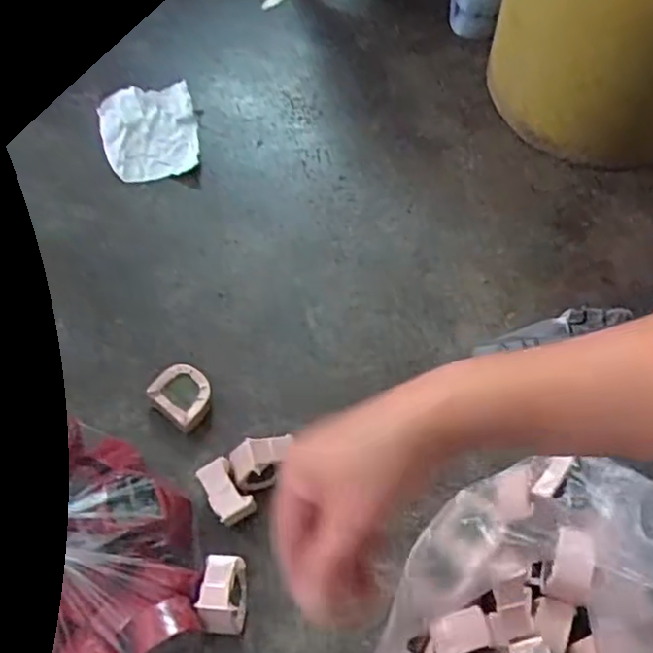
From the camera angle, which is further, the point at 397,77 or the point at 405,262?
the point at 397,77

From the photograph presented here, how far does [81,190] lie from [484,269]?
0.404m

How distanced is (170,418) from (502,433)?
32.4cm

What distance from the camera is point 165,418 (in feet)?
1.881

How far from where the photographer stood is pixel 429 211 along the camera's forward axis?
2.256 feet

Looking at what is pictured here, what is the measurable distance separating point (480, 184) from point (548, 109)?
103 mm

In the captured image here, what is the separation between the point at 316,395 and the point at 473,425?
0.278 meters

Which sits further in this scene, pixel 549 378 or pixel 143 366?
pixel 143 366

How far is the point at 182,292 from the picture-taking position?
0.633 m

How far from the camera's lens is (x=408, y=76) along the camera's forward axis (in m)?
0.790

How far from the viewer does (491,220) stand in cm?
69.3

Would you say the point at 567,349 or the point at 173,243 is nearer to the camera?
the point at 567,349

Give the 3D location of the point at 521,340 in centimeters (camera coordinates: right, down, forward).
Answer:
(17.6, 1.3, 60.9)

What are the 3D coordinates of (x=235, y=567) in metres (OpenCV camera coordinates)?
(-0.067, 0.178, 0.500)

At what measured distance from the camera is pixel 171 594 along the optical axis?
0.468 meters

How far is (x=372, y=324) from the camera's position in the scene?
62.7cm

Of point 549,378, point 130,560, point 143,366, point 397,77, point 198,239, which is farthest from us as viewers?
point 397,77

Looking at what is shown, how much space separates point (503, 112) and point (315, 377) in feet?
1.213

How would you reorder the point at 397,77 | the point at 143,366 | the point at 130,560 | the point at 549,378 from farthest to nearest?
the point at 397,77 → the point at 143,366 → the point at 130,560 → the point at 549,378

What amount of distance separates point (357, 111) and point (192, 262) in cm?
26.0

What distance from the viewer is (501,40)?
2.211 ft

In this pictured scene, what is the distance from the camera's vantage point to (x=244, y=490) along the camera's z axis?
540 millimetres

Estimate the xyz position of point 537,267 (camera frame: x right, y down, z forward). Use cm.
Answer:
(20.9, -5.8, 66.8)
